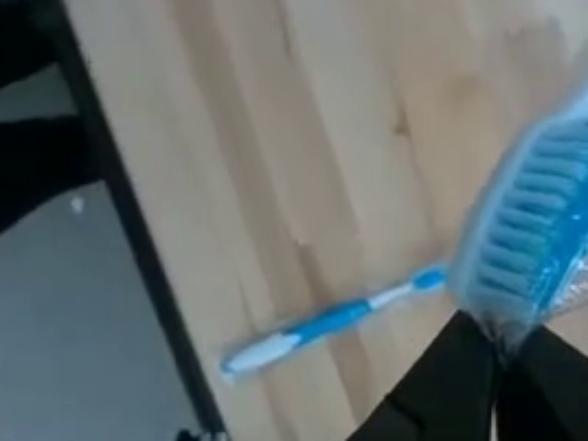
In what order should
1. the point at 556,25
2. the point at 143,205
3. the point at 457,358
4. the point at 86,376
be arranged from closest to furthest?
the point at 457,358 → the point at 556,25 → the point at 143,205 → the point at 86,376

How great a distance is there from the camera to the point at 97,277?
5.326ft

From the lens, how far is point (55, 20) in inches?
17.86

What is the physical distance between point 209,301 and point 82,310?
1281 mm

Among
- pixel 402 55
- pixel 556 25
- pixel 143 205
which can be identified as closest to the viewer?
pixel 556 25

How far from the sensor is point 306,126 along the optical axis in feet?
1.298

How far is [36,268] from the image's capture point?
1.707 metres

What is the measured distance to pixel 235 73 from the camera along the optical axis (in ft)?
1.339

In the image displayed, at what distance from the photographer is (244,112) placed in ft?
1.354

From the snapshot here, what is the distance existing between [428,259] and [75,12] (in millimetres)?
253

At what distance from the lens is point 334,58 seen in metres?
0.376

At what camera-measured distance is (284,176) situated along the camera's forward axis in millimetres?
412

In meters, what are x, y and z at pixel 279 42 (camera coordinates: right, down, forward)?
(-0.006, -0.095, 0.390)

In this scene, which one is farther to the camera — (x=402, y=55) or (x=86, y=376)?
(x=86, y=376)

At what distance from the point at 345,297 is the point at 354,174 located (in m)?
0.074

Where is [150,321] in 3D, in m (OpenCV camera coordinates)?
(-0.090, 0.066, 0.491)

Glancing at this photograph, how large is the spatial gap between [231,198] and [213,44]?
87 millimetres

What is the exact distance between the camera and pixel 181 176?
1.467ft

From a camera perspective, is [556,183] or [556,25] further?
[556,25]

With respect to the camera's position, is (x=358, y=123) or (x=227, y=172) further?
(x=227, y=172)

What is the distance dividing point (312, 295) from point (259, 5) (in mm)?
164

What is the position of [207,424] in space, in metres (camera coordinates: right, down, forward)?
(-0.055, 0.136, 0.495)

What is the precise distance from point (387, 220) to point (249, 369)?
0.137 meters
